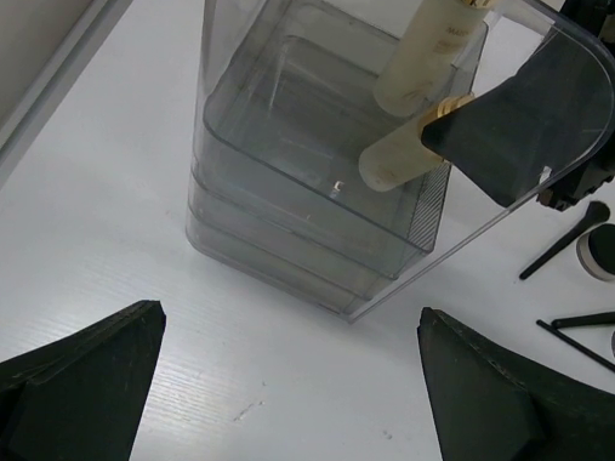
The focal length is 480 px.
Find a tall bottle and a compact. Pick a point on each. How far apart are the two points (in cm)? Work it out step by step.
Tall bottle: pixel (459, 0), depth ≈ 30.5 cm
Compact: pixel (607, 251), depth ≈ 53.6 cm
Difference in the image plane ≈ 28.9 cm
Depth difference = 53.6 - 30.5 = 23.1 cm
Straight-line distance = sqrt(difference in the image plane^2 + depth difference^2) = sqrt(28.9^2 + 23.1^2) = 37.0 cm
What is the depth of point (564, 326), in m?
0.510
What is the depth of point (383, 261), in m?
0.331
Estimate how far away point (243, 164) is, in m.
0.295
